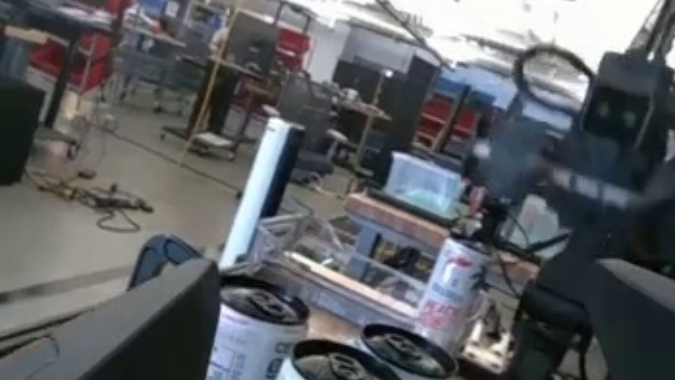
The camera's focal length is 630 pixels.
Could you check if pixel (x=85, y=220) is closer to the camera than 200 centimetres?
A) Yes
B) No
B
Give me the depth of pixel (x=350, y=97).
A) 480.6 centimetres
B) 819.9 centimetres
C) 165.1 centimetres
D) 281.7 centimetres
A
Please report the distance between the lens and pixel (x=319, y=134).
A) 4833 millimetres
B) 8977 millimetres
A
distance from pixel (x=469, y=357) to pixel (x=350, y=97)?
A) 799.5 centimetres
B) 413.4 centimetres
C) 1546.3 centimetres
B
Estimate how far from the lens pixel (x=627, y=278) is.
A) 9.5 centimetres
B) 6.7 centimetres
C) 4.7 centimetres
A
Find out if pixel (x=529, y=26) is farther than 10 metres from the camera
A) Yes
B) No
B
